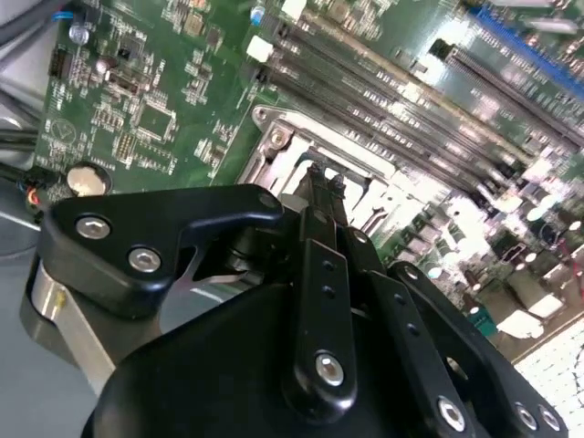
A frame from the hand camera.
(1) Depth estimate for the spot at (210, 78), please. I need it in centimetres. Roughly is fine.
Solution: 17 centimetres
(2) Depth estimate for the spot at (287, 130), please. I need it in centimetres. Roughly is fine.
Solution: 18 centimetres
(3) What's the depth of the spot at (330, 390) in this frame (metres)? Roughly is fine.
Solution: 0.06 metres
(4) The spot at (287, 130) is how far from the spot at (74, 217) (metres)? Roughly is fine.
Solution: 0.12 metres
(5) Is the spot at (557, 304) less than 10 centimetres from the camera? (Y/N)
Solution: N
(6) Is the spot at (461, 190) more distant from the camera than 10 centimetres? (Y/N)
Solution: Y
